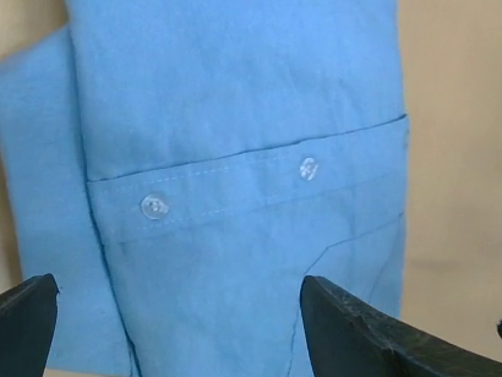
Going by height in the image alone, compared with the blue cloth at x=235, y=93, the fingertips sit lower.
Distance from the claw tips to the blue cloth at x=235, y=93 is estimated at 0.107 m.
